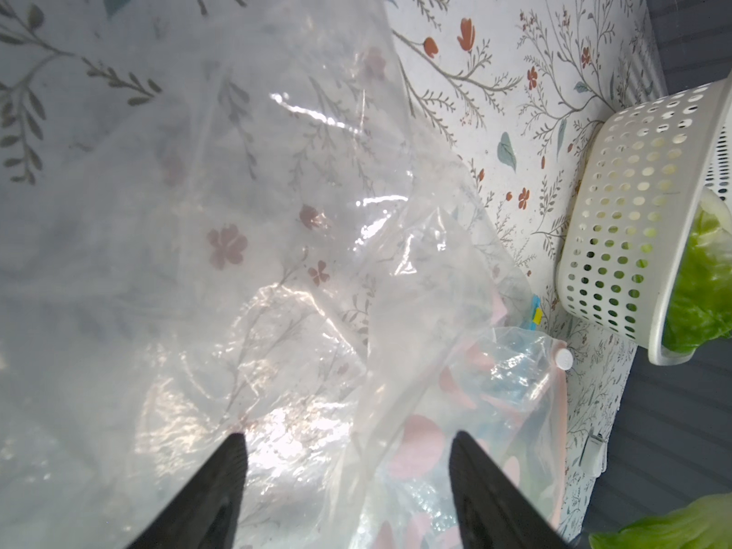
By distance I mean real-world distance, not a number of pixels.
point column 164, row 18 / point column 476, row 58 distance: 16.8 cm
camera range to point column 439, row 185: 19.3 cm
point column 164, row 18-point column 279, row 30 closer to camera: point column 164, row 18
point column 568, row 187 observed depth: 30.7 cm
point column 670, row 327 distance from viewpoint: 28.8 cm
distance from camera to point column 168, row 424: 11.9 cm
